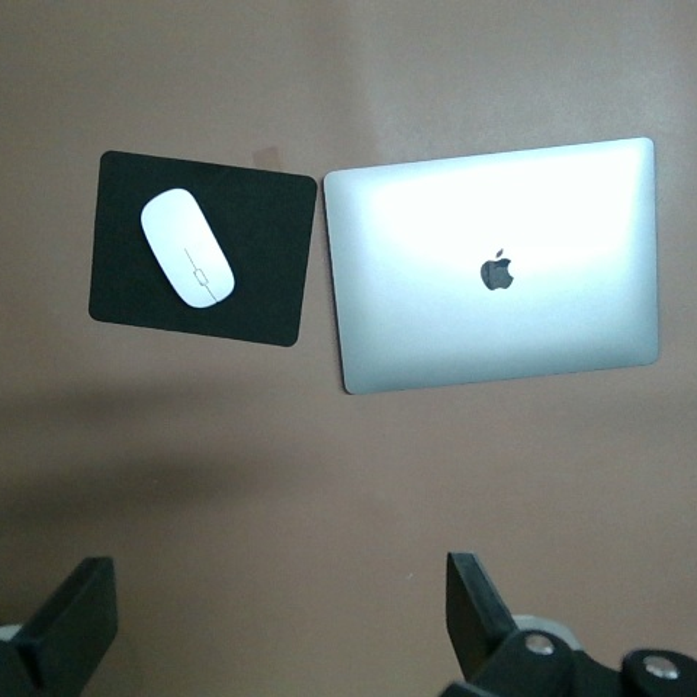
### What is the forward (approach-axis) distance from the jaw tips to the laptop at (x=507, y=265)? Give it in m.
0.375 meters

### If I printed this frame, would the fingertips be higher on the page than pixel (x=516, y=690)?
yes

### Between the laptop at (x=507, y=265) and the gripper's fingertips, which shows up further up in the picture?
the laptop at (x=507, y=265)

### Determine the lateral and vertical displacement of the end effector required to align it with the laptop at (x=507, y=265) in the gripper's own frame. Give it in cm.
right 18.6 centimeters, then up 11.4 centimeters

